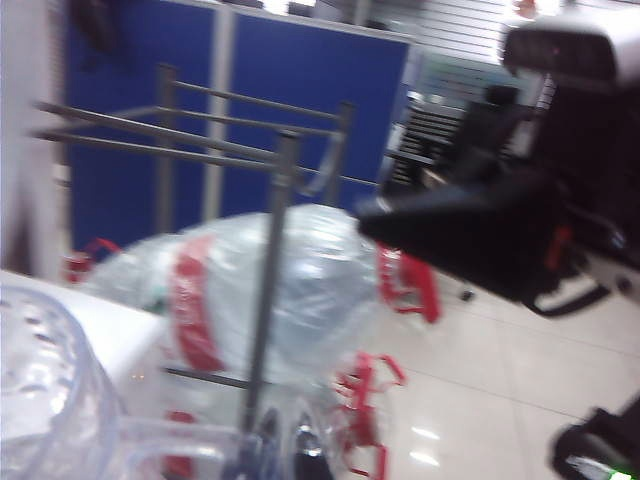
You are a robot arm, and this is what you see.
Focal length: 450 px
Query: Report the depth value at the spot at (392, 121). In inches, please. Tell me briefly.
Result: In camera coordinates, the spot at (392, 121) has a depth of 61.3 inches.
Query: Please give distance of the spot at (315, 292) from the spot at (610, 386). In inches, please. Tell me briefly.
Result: The spot at (315, 292) and the spot at (610, 386) sit about 73.4 inches from each other.
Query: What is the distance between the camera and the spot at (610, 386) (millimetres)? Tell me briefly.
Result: The camera is separated from the spot at (610, 386) by 1903 millimetres.
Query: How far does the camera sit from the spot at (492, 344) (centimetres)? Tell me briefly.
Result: The camera is separated from the spot at (492, 344) by 204.5 centimetres.
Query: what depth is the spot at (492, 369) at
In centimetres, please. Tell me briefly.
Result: Measured from the camera, the spot at (492, 369) is 188.4 centimetres away.
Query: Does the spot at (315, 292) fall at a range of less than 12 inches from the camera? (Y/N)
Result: N
